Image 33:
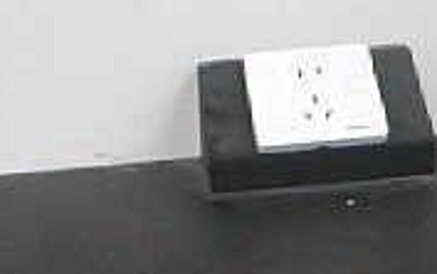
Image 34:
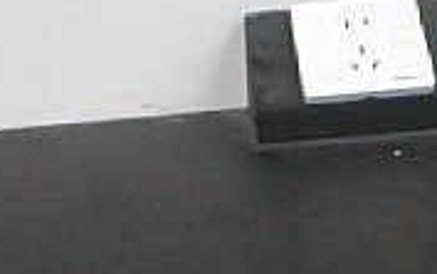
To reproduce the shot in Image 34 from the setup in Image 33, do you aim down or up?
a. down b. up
a.
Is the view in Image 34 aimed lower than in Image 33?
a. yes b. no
a.
